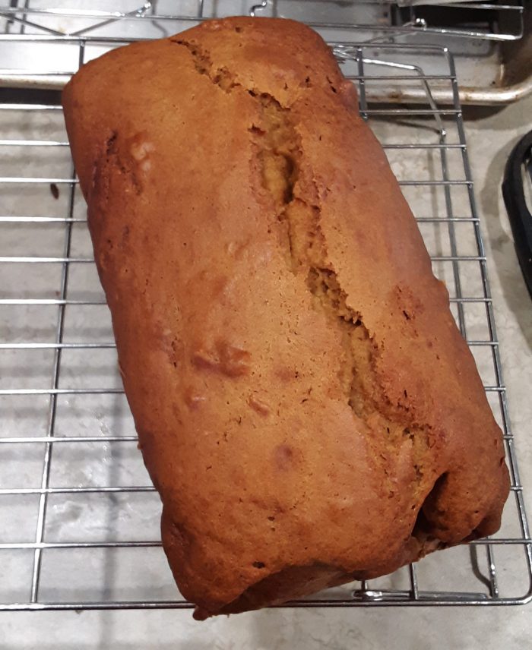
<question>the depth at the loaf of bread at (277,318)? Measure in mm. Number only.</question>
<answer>340</answer>
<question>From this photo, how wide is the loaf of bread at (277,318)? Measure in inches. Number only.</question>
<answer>4.6</answer>
